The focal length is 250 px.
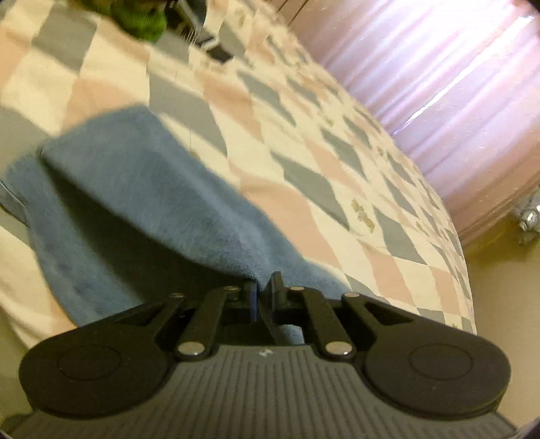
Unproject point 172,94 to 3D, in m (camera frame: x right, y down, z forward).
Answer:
(-0.152, -0.201, 0.356)

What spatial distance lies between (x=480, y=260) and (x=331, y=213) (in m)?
2.27

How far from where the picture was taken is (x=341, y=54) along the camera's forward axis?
1499mm

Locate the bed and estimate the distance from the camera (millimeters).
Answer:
(303, 142), 530 millimeters

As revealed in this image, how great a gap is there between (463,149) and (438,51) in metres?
0.74

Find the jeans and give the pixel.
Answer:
[145,202]

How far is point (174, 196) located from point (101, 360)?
129 millimetres

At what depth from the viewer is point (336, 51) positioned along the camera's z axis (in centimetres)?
150.6

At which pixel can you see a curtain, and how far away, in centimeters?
(438, 84), 127.8 centimeters

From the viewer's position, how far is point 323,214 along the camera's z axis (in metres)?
0.42

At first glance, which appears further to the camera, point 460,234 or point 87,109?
point 460,234

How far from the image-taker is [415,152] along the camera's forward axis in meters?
1.61

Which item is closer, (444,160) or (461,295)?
(461,295)

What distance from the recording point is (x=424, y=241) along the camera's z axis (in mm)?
614

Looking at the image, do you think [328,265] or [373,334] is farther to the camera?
[328,265]

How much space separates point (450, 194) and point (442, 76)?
91.6cm

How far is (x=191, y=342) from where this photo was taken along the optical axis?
63mm

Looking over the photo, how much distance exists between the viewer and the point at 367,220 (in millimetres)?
508

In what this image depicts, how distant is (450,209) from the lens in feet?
5.43

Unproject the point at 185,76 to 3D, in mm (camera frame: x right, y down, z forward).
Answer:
(-154, -270, 411)
